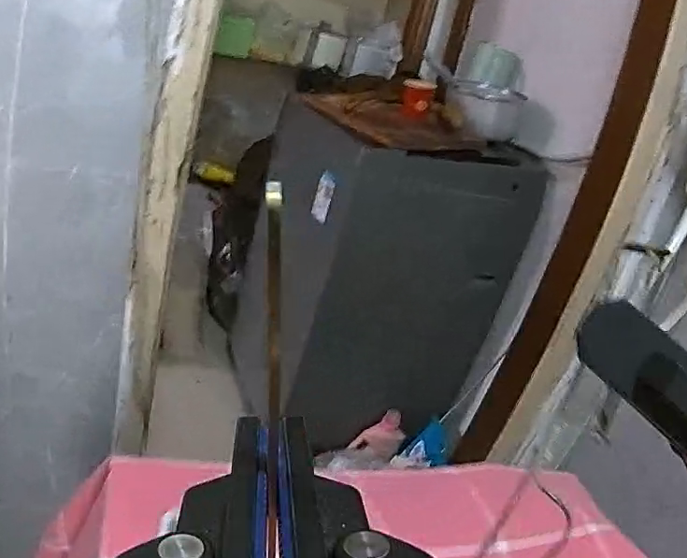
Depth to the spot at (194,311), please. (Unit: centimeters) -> About 169.4 centimeters
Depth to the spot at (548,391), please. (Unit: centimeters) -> About 100.4 centimeters
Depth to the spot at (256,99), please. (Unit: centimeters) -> About 183.7 centimeters
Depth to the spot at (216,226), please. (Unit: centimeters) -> About 166.7 centimeters
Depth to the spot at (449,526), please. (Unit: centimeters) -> About 42.6 centimeters
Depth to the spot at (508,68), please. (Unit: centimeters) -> About 141.5 centimeters
